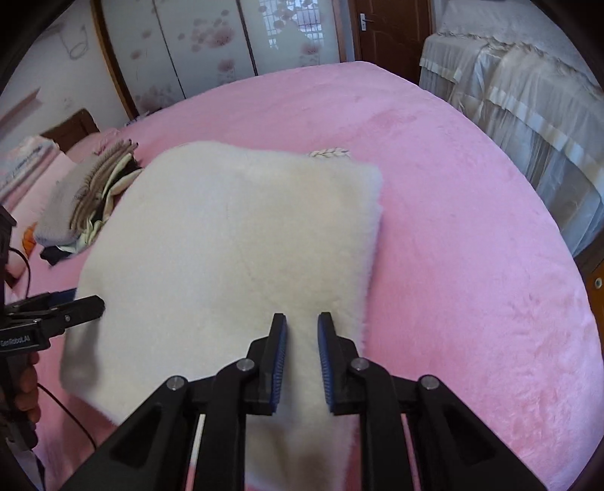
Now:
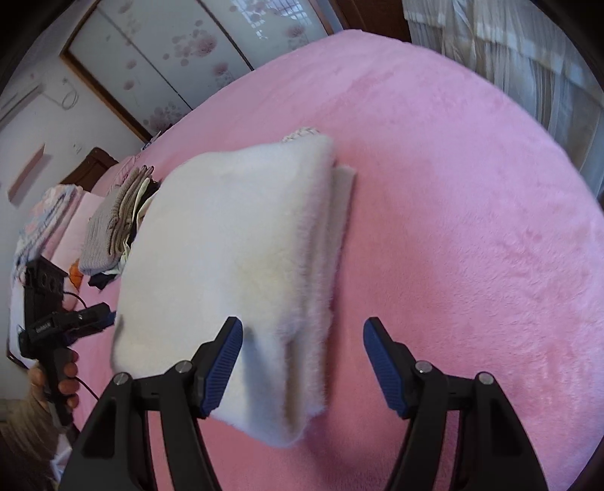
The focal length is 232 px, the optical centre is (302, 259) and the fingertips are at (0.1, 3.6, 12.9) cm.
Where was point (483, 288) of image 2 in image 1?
[497, 343]
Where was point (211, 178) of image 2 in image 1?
[217, 172]
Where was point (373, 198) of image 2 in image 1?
[402, 241]
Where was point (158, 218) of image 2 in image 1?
[143, 202]
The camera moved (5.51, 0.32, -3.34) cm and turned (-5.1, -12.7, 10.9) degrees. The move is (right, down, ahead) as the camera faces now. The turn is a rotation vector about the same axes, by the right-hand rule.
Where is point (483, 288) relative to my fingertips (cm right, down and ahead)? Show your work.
Same point in image 1: (497, 343)
Lens distortion: too large to triangulate
Estimated depth ≈ 12.1 cm
Right of the camera ≈ 12.3 cm
Down from the camera ≈ 1.9 cm
Offset = (right, down, depth) - fingertips = (12.3, 1.9, 12.1) - (0.1, 3.6, 12.9) = (12.2, -1.7, -0.8) cm
Would the fingertips close on that exact spot? no
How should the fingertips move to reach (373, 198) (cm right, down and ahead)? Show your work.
Same point in image 1: (402, 241)
Lens distortion: small
With the camera's turn undone = (402, 241) rotated by (5.1, 12.7, -10.9) degrees = (464, 189)
Shift in x = 464 - 373 = 91 px
Pixels from centre = 464 - 302 = 162 px
Depth = (focal length × move right - pixels from centre × move ahead) / shift = (232 × 5.51 - 162 × (-3.34)) / 91 = (1278.32 - (-541.08)) / 91 = 1819.4 / 91 = 20.0 cm
Right of the camera ≈ 6.5 cm
Down from the camera ≈ -5.7 cm
Offset = (right, down, depth) - fingertips = (6.5, -5.7, 20.0) - (0.1, 3.6, 12.9) = (6.4, -9.3, 7.1) cm
Would the fingertips close on that exact spot? no
